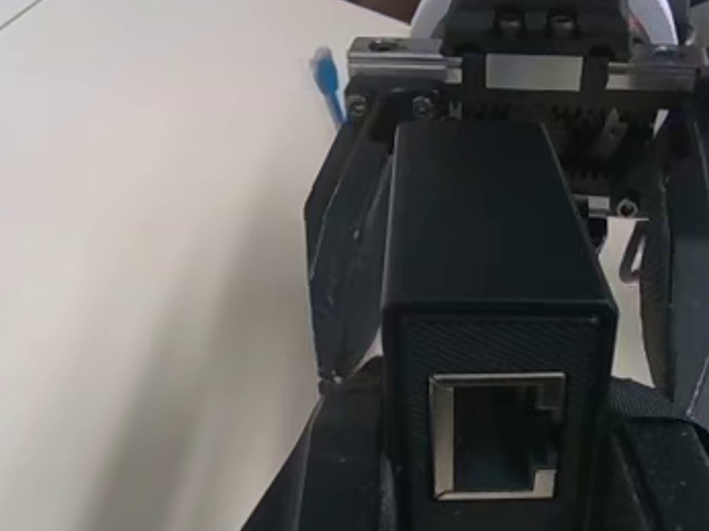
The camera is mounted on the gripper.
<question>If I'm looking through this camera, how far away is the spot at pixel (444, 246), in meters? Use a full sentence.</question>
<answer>The spot at pixel (444, 246) lies at roughly 0.082 m from the camera.</answer>
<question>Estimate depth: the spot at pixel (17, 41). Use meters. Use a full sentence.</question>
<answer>The estimated depth of the spot at pixel (17, 41) from the camera is 0.435 m.</answer>
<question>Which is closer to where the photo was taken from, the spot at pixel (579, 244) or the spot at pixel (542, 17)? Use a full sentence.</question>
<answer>Measured from the camera, the closer of the spot at pixel (579, 244) and the spot at pixel (542, 17) is the spot at pixel (579, 244).</answer>
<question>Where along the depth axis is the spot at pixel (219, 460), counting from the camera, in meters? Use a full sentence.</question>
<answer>The z-distance from the camera to the spot at pixel (219, 460) is 0.273 m.</answer>
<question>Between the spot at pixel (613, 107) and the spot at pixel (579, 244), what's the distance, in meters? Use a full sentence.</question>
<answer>The distance from the spot at pixel (613, 107) to the spot at pixel (579, 244) is 0.083 m.</answer>
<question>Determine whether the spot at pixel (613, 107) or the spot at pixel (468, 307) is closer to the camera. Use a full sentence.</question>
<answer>Between the spot at pixel (468, 307) and the spot at pixel (613, 107), the nearer to the camera turns out to be the spot at pixel (468, 307).</answer>
